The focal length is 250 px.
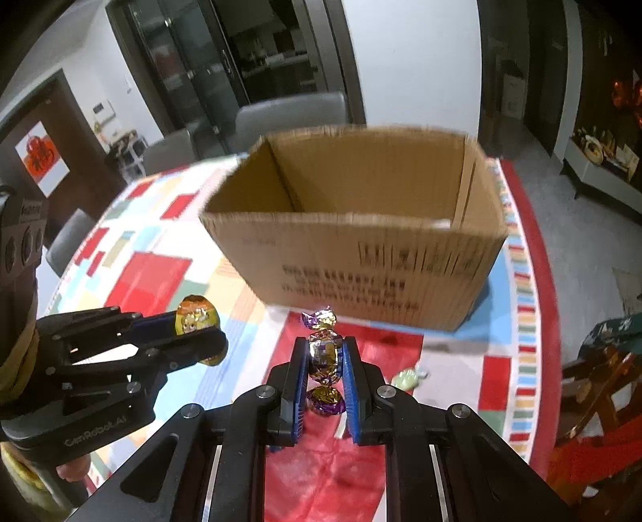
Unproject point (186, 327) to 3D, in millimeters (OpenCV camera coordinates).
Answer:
(-86, 41, 137)

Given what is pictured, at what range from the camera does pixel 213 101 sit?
4.442ft

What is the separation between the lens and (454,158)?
21.6 centimetres

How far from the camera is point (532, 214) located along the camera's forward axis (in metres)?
0.29

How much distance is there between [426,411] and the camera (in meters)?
0.07

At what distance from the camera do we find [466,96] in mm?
835

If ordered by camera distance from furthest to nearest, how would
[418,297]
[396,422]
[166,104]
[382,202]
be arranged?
1. [166,104]
2. [382,202]
3. [418,297]
4. [396,422]

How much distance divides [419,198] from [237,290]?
0.874 feet

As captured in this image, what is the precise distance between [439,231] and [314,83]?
3.39m

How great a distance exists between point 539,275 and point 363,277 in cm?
25.9

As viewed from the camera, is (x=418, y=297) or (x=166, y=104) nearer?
(x=418, y=297)

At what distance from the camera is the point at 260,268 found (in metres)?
0.23

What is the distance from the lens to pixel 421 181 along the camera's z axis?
255 millimetres

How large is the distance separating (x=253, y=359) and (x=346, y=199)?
0.747 ft

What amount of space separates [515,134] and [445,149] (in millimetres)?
2812

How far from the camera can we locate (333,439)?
0.19 m

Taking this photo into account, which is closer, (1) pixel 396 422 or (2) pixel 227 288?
(1) pixel 396 422

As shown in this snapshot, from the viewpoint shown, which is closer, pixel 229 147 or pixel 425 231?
pixel 425 231

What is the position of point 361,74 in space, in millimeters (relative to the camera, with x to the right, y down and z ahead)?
(191, -907, 947)

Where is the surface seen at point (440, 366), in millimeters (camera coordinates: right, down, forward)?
(120, 105, 213)

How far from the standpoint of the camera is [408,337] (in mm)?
241

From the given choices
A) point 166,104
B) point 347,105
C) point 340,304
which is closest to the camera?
point 340,304

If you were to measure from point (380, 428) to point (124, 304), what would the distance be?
1.711 feet
